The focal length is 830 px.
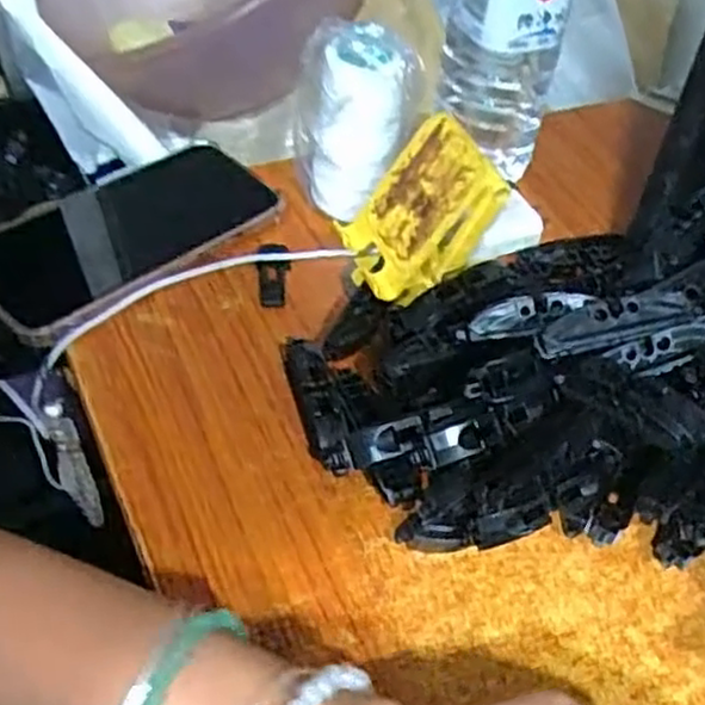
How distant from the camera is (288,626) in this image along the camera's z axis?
355 mm

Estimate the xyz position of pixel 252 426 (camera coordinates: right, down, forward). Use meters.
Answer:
(-0.049, 0.038, 0.427)

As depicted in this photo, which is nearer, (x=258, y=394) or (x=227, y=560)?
(x=227, y=560)

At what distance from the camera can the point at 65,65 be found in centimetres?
75.2

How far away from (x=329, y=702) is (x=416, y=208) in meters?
0.263

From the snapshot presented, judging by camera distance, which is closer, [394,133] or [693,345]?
[693,345]

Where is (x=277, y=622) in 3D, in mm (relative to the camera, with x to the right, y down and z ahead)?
(-32, 115, 356)

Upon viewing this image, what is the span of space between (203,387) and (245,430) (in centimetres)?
3.3

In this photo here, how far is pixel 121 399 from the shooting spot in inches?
16.85

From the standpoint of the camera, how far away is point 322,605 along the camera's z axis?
0.362 m

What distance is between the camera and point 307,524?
1.274 feet

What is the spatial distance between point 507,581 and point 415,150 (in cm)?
22.9

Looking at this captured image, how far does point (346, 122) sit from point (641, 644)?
314 mm

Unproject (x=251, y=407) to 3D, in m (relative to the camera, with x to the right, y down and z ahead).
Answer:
(-0.051, 0.029, 0.436)

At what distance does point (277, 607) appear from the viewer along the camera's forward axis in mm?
360

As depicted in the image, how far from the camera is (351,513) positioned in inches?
15.45

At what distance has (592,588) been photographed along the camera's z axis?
1.218ft

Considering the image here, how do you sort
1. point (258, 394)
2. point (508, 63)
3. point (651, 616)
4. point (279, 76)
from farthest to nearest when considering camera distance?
1. point (279, 76)
2. point (508, 63)
3. point (258, 394)
4. point (651, 616)

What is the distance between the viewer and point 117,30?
0.889 m

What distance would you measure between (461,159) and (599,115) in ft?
0.838

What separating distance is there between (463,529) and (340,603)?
63mm

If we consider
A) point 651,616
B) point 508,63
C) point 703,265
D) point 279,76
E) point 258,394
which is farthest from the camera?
point 279,76

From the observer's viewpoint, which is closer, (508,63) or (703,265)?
(703,265)
